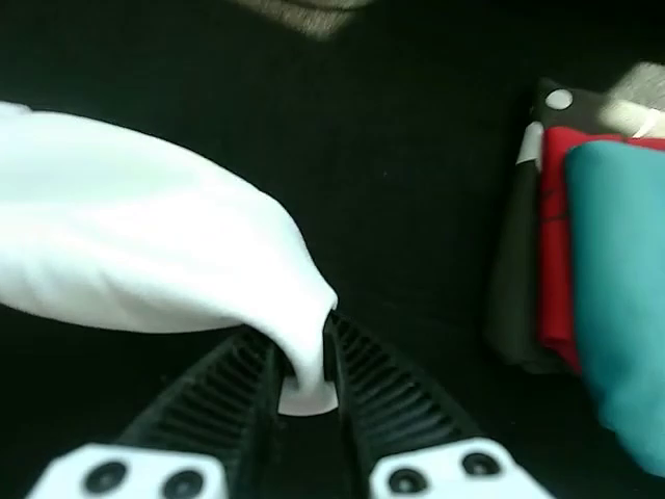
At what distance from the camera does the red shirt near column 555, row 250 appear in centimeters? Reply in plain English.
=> Looks like 21.0 centimeters.
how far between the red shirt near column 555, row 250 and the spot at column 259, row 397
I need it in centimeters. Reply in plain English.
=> The distance is about 16.2 centimeters.
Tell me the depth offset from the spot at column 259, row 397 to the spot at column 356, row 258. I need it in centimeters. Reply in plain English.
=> The spot at column 356, row 258 is farther by 14.5 centimeters.
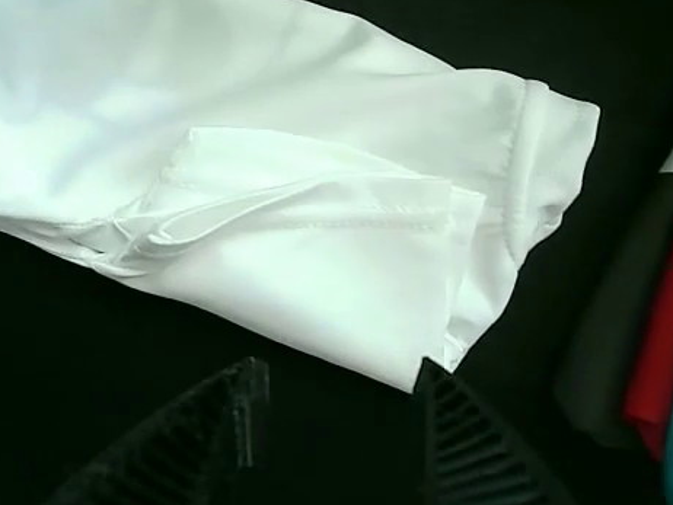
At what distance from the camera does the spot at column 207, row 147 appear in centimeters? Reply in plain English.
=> Looks like 22.7 centimeters.
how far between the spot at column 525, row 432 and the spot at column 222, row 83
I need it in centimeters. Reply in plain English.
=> The distance is about 19.0 centimeters.
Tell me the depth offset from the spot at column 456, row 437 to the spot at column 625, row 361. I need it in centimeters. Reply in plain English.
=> The spot at column 625, row 361 is farther by 14.9 centimeters.
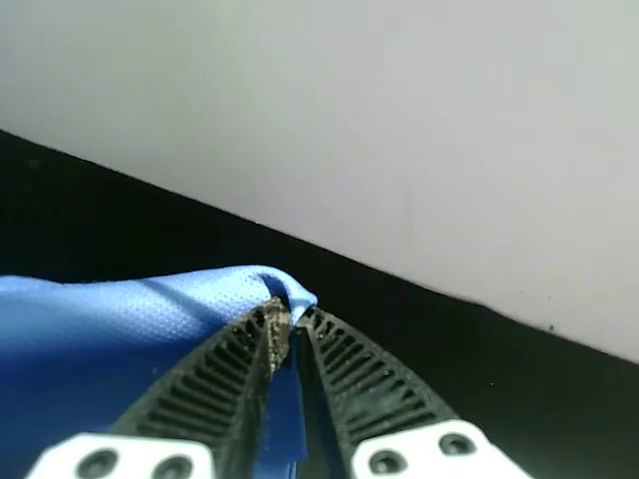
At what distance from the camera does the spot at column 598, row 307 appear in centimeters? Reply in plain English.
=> Looks like 28.2 centimeters.
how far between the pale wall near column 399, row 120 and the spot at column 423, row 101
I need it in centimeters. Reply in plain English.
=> The distance is about 1.5 centimeters.
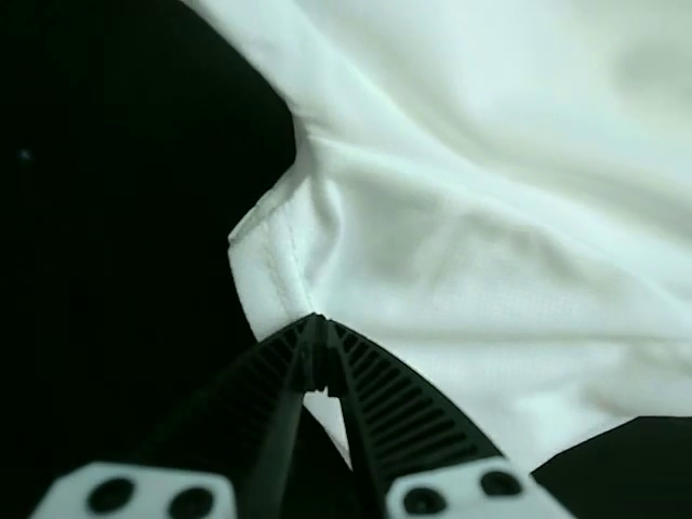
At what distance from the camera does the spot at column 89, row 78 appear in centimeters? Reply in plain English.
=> Looks like 12.8 centimeters.
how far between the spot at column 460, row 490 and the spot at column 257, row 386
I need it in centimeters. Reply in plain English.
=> The distance is about 4.6 centimeters.
